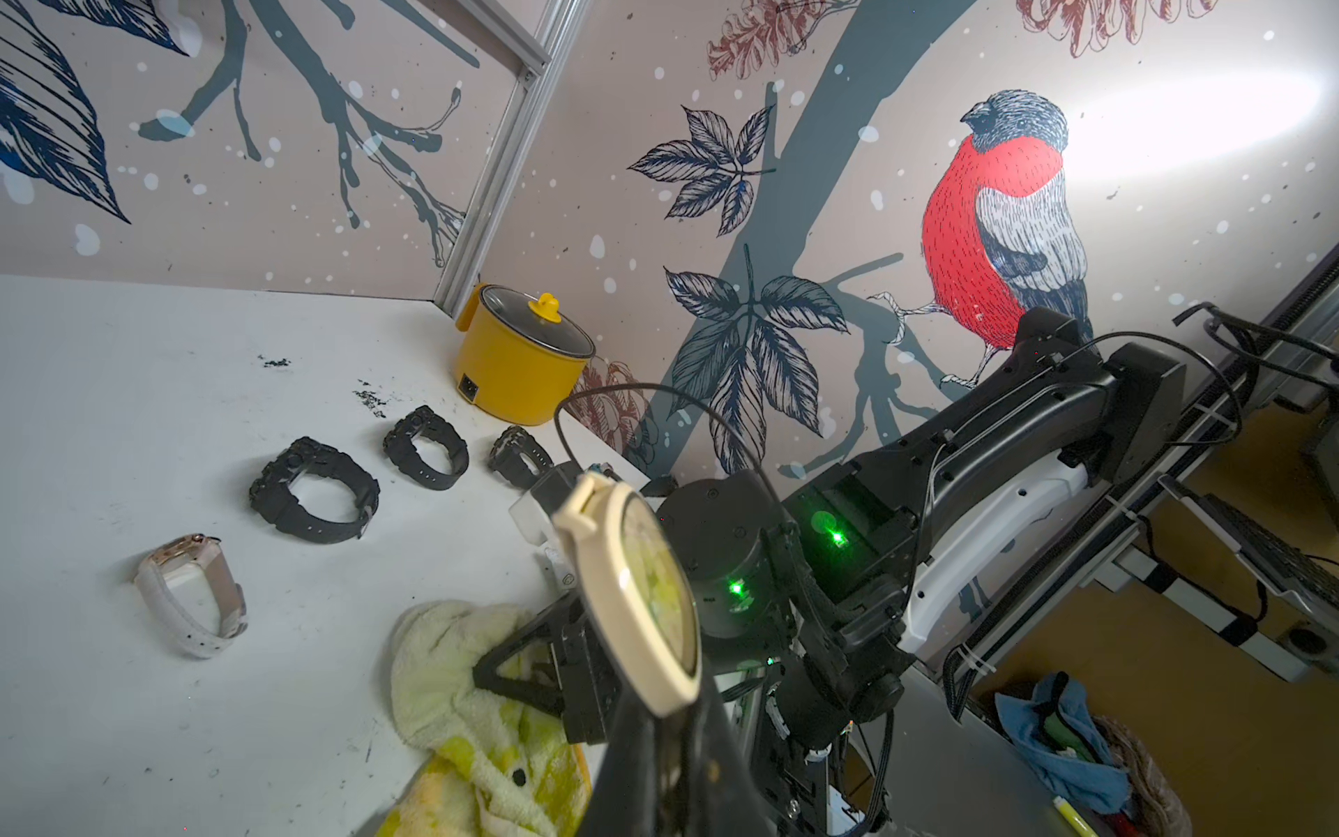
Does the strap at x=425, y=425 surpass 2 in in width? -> Yes
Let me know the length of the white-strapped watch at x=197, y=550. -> I'd guess 2.7 in.
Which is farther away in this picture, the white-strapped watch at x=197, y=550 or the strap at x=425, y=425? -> The strap, it's more distant.
